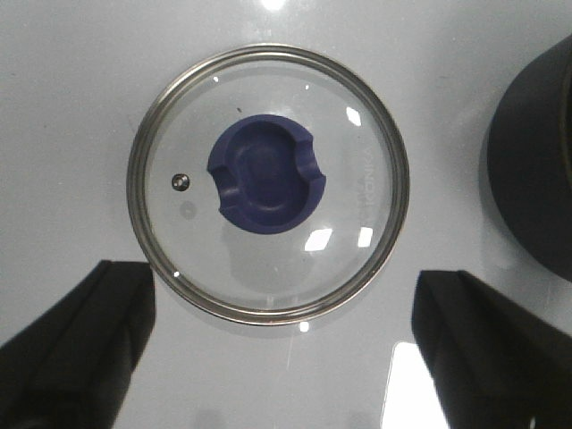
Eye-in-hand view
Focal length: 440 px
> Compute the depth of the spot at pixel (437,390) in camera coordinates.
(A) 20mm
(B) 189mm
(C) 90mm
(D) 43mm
C
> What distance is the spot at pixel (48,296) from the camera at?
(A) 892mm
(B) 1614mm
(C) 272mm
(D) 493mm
C
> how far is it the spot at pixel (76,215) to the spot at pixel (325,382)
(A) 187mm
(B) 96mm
A
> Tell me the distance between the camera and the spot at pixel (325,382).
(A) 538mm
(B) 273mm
B
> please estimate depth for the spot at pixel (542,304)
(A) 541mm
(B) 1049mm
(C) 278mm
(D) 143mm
C
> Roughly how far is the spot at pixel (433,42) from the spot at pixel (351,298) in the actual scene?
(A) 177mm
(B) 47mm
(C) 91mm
A
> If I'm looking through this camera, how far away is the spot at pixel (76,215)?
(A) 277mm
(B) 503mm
A
